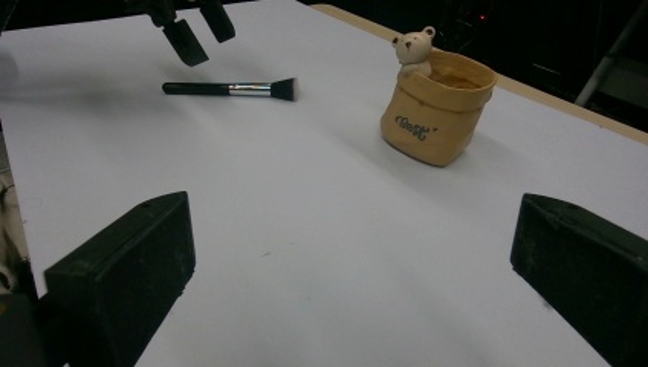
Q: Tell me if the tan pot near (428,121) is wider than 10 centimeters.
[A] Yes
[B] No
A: B
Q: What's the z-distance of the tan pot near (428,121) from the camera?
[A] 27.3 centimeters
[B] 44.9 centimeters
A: A
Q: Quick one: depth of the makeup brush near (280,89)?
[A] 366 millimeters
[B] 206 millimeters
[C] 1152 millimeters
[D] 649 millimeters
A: A
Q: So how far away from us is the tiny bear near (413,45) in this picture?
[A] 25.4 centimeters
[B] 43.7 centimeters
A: A
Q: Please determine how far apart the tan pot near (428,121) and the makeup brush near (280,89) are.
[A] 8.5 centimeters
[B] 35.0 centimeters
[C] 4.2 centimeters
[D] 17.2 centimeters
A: D
